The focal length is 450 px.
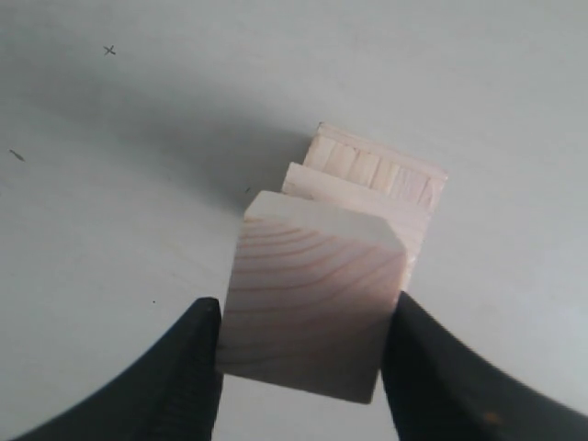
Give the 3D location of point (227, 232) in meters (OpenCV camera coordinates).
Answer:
(-0.049, 0.022, 0.339)

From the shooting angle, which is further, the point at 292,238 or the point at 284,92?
the point at 284,92

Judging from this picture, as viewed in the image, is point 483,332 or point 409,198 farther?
point 483,332

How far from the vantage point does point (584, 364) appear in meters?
0.336

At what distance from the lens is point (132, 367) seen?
85 mm

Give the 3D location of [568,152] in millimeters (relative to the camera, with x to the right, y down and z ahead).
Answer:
(200, -36, 333)

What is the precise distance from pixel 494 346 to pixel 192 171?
0.259 m

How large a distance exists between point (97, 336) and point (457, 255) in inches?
10.84

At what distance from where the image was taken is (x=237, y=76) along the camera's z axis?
0.339m

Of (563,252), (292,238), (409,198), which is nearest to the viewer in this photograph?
(292,238)

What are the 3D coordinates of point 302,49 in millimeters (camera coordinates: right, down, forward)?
(8, -114, 337)

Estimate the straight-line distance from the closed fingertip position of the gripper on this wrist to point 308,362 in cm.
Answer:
1.6

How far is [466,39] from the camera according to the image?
0.334 meters

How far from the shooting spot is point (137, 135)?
0.341 meters

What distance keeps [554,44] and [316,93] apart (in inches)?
6.92

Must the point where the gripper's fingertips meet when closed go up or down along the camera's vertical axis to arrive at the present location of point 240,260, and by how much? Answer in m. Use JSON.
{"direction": "up", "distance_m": 0.021}

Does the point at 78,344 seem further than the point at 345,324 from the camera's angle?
Yes

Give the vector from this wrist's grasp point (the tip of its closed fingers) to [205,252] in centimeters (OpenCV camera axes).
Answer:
(-6.7, 0.3, 22.0)

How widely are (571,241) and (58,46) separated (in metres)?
0.407

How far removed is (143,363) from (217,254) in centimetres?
25.6

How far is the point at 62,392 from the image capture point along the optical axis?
345 millimetres

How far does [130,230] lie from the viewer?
1.123 ft

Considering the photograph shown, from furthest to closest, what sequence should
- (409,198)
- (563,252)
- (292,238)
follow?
(563,252) → (409,198) → (292,238)

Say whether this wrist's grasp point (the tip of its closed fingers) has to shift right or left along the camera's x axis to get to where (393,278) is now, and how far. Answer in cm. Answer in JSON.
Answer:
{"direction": "right", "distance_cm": 2.1}

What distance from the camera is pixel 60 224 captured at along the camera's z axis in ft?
1.129

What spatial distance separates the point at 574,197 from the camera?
1.093 feet

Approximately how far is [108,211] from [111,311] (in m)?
0.075
